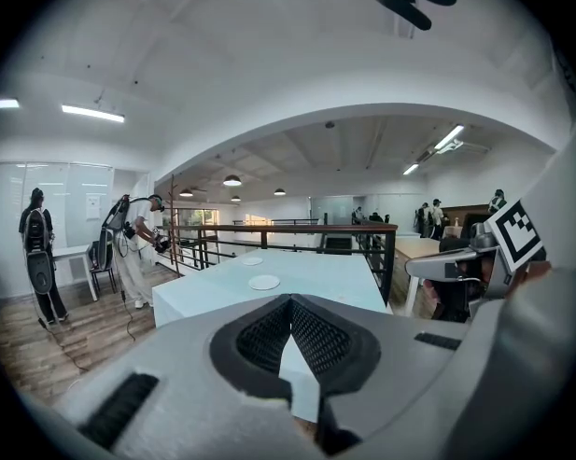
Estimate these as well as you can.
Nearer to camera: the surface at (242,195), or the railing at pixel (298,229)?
railing at pixel (298,229)
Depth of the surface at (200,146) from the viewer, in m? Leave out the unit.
1.86
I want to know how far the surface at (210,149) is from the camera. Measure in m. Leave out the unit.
1.77
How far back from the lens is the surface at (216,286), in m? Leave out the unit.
0.62
